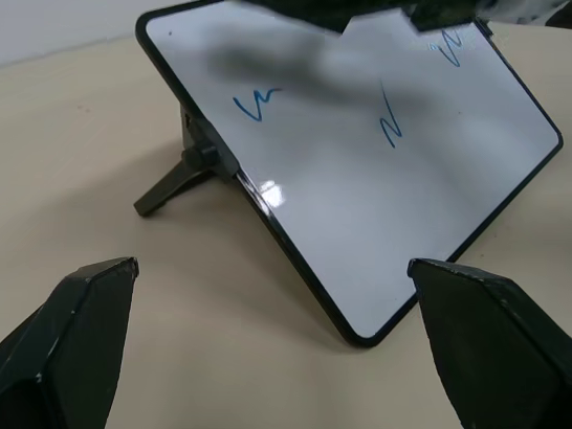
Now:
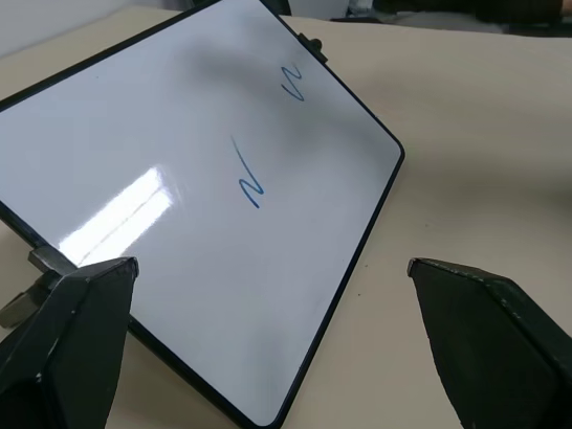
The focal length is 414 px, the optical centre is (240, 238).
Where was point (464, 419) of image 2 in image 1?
on the gripper
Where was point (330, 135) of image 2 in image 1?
[481, 105]
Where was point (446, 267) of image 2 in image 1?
on the gripper
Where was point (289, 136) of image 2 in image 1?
[438, 94]
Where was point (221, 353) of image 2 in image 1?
[335, 260]
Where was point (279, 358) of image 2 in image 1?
[388, 285]
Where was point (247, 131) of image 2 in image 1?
[397, 79]
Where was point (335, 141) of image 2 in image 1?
[485, 112]
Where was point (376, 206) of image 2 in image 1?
[518, 184]
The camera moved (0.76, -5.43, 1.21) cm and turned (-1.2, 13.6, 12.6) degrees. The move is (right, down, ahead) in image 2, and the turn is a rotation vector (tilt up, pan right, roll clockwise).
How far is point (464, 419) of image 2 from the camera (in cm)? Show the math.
Match in image 1: it moves with the camera, so can't triangulate
Depth ≈ 7.8 cm
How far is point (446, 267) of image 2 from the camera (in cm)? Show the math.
Match in image 1: it moves with the camera, so can't triangulate
Depth ≈ 8.9 cm
